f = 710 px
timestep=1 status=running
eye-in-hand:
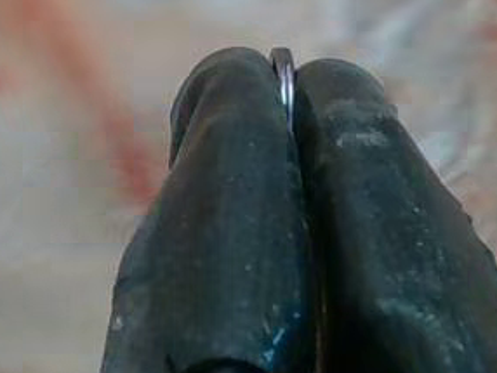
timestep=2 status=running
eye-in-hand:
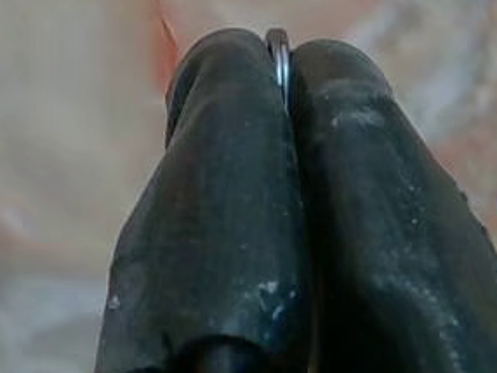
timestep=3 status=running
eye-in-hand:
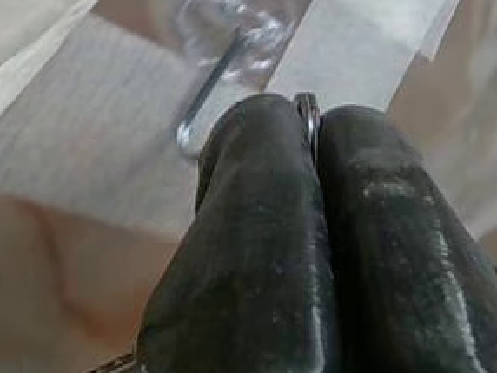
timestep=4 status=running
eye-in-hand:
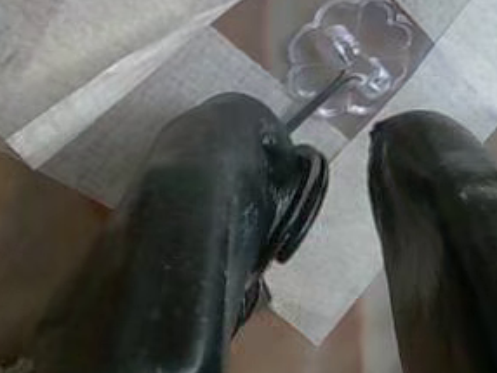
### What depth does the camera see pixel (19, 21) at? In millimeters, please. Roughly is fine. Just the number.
92

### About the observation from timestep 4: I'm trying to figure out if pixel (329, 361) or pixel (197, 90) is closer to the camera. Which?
pixel (197, 90)

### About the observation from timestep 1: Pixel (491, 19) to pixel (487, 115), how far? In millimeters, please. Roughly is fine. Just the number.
46

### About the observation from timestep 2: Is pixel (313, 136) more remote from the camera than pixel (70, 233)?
No

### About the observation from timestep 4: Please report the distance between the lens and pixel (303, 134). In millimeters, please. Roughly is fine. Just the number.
124

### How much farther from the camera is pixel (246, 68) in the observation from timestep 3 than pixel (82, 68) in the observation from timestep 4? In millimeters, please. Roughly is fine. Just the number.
31

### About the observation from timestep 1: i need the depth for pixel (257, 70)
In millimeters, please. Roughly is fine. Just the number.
85

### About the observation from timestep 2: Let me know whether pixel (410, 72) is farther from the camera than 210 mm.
Yes

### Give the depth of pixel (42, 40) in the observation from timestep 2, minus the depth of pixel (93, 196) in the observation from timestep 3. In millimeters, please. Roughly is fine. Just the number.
124

